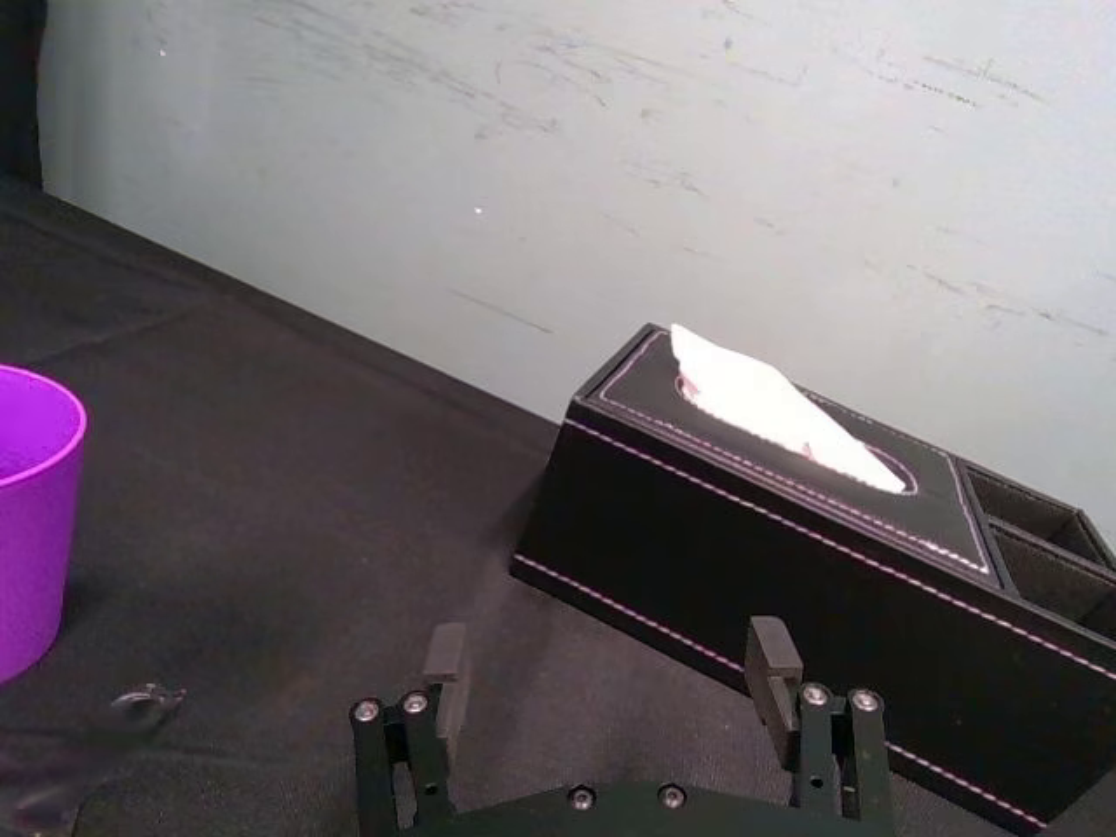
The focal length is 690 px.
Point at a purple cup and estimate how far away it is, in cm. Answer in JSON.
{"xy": [27, 506], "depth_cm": 17.3}
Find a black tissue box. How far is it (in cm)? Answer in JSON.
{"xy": [785, 525], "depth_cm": 25.6}
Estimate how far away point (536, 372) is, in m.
0.73
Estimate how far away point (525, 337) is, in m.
0.71
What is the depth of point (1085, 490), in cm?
59.1
